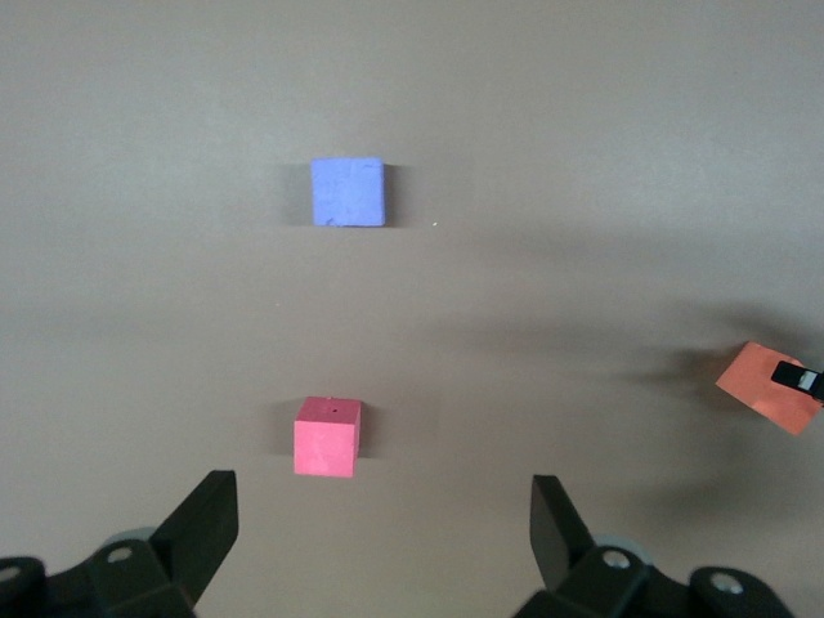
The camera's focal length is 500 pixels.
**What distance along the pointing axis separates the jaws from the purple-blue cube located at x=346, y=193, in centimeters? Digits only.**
29.2

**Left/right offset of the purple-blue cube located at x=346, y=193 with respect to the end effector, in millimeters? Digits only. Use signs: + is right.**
-52

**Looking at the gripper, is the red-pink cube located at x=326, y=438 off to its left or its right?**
left

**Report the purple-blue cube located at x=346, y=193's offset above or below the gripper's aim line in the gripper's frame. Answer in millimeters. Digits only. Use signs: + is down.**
-144

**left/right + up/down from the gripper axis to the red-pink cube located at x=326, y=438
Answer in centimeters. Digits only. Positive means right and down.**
-8.0, 9.1

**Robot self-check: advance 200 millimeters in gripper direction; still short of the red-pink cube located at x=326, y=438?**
Yep

